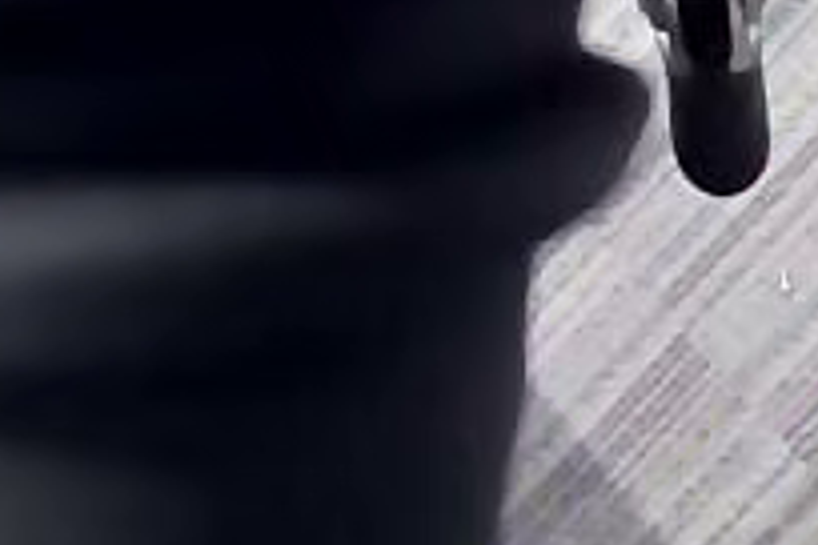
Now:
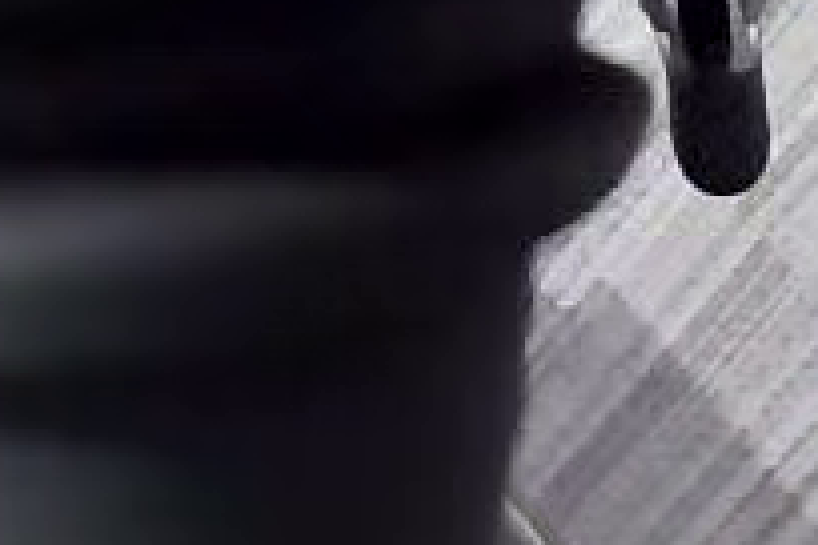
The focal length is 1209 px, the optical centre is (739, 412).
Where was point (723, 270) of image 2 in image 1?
[641, 363]
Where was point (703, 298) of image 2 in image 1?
[620, 391]
